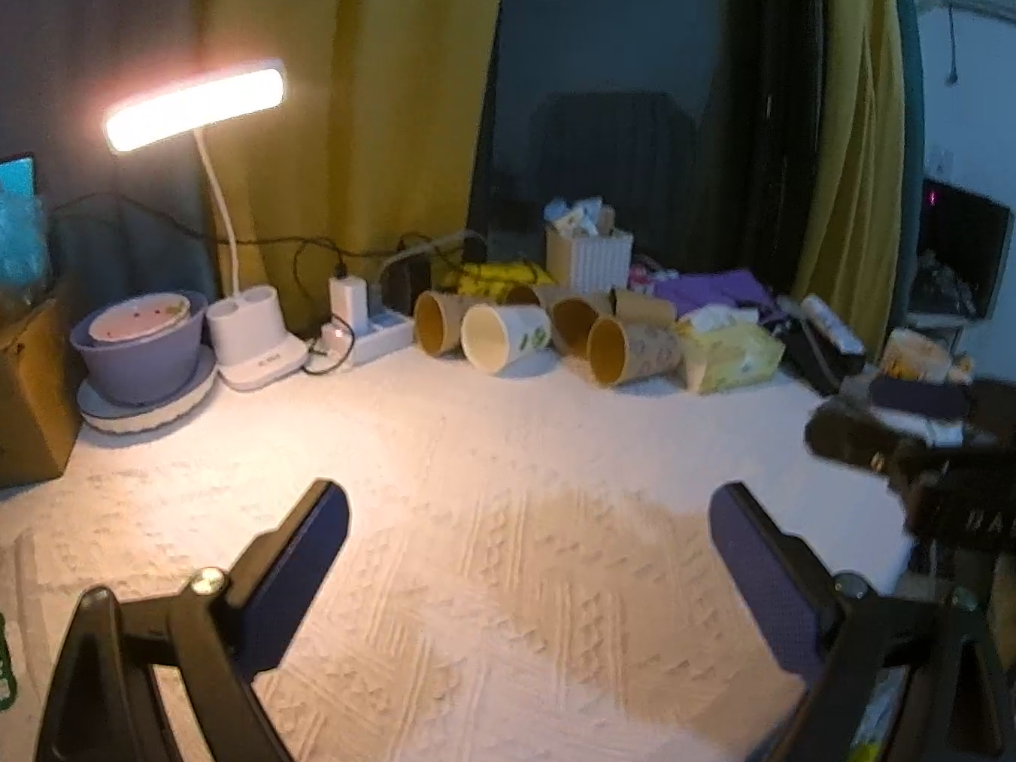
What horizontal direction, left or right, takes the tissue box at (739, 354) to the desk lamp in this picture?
left
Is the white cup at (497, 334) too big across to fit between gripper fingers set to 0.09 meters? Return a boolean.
false
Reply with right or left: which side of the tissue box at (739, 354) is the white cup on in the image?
left
